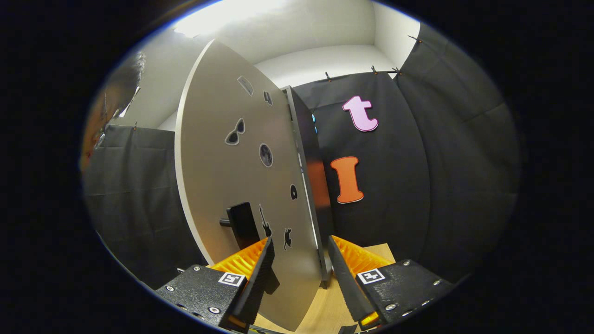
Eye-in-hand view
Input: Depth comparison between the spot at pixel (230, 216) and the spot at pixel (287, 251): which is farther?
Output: spot at pixel (287, 251)
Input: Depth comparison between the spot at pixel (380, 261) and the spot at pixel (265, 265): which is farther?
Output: spot at pixel (265, 265)
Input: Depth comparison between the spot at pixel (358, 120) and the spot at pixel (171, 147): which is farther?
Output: spot at pixel (171, 147)
